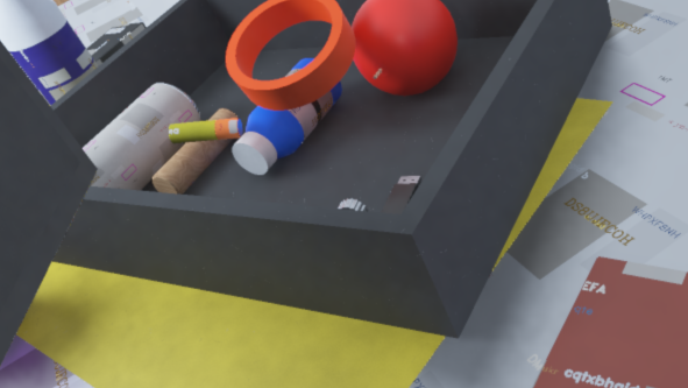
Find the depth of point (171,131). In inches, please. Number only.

21.0

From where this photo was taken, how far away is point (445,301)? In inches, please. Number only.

13.9

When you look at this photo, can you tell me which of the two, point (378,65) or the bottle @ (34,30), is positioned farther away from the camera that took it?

bottle @ (34,30)

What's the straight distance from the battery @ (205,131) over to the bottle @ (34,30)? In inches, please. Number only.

9.3

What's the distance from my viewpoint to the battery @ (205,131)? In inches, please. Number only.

20.9

